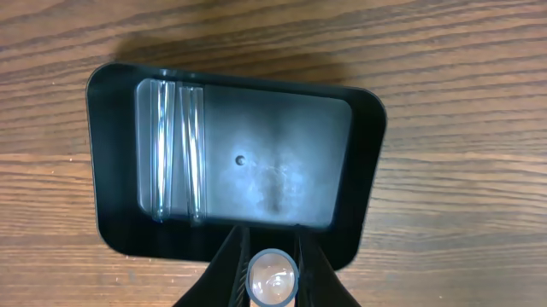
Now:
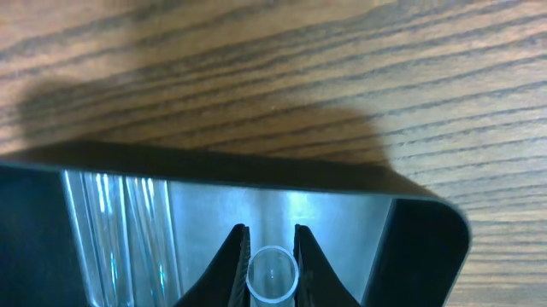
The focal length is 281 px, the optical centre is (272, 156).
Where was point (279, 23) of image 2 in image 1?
[286, 17]
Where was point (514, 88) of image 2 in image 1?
[425, 68]
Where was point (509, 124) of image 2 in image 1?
[424, 91]
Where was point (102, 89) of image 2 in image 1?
[177, 47]
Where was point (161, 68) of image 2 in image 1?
[215, 38]
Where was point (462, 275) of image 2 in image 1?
[401, 201]
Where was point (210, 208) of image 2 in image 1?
[232, 133]
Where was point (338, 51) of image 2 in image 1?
[320, 36]
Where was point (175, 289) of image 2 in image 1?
[199, 197]
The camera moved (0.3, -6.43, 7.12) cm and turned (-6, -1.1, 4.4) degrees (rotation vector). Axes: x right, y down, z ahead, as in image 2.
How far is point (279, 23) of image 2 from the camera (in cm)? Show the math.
Match in image 1: (286, 17)
Lens distortion: small
Corrected for the turn = (286, 17) rotated by (6, 1.1, -4.4) degrees = (280, -23)
Disparity in y = -23 − 23 = -46 px
Pixels from centre = -23 − 156 = -179 px
Depth = (focal length × move down − pixels from centre × move ahead) ÷ disparity = (281 × (-6.43) − (-179) × 7.12) ÷ (-46) = (-1806.83 − (-1274.48)) ÷ (-46) = -532.35 ÷ (-46) = 11.6 cm
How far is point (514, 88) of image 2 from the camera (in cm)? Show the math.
Match in image 1: (425, 68)
Lens distortion: small
Corrected for the turn = (425, 68) rotated by (6, 1.1, -4.4) degrees = (430, 21)
Disparity in x = 430 − 514 = -84 px
Pixels from centre = 430 − 272 = 158 px
Depth = (focal length × move right − pixels from centre × move ahead) ÷ disparity = (281 × 0.3 − 158 × 7.12) ÷ (-84) = (84.3 − 1124.96) ÷ (-84) = -1040.66 ÷ (-84) = 12.4 cm
